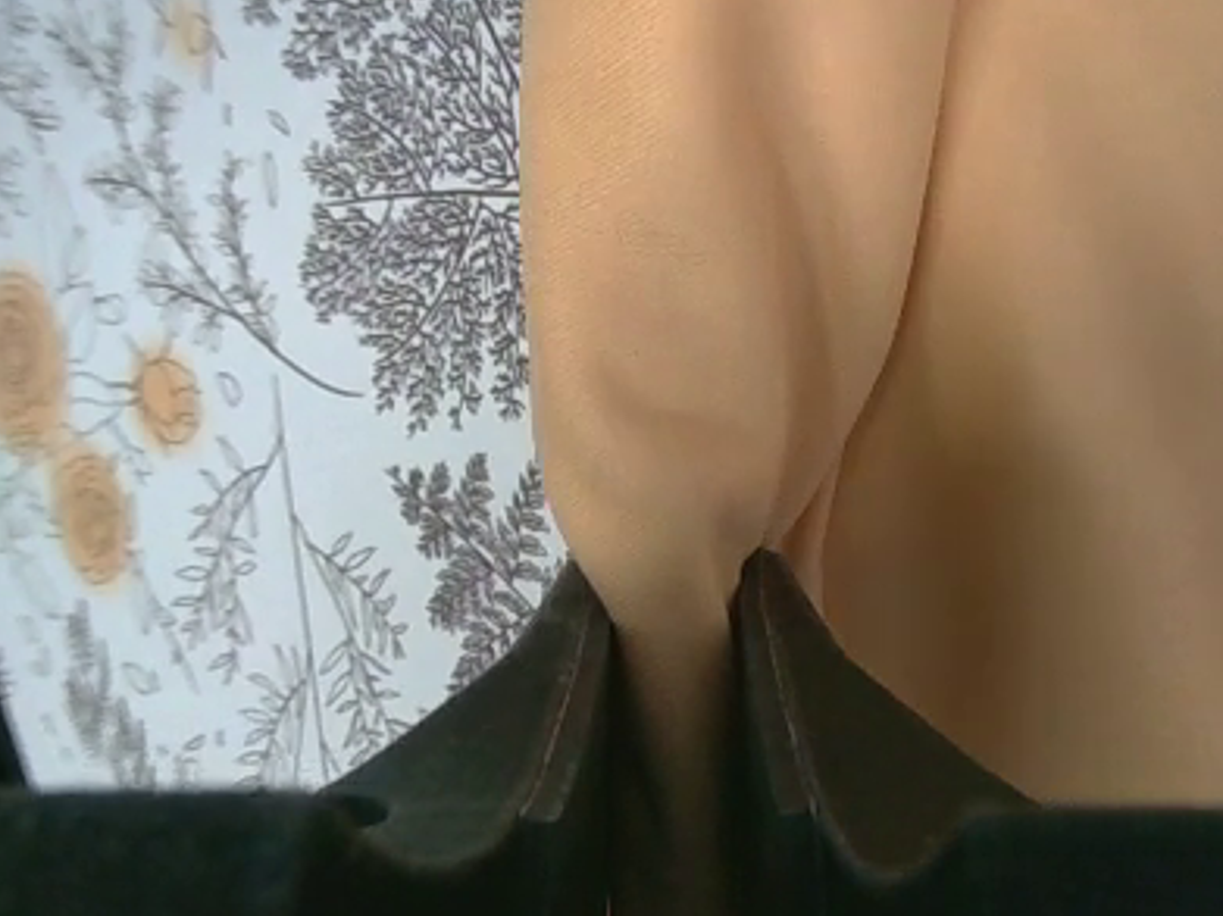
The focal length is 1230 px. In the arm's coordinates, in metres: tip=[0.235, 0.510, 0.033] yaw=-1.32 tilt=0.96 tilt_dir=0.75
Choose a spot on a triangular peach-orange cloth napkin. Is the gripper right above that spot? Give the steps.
Triangular peach-orange cloth napkin: pixel (1108, 104)
Going straight down, the gripper lands at: (746, 563)
Offset right in the picture ≈ 0.046 m
Offset up in the picture ≈ 0.054 m
Picture right, in the arm's axes = (cos(yaw), sin(yaw)) = (cos(-1.32), sin(-1.32)) = (0.248, -0.969)
Picture up, in the arm's axes = (-sin(yaw), cos(yaw)) = (0.969, 0.248)
Move = offset right * picture right + offset up * picture up = 0.046 * (0.248, -0.969) + 0.054 * (0.969, 0.248) = (0.064, -0.031) m
Goal = tip + move = (0.235, 0.510) + (0.064, -0.031) = (0.299, 0.479) m
Distance to move = sqrt(0.064^2 + (-0.031)^2) = 0.071 m
Lined up (within 0.02 m)? 0.071 >= 0.02, so no
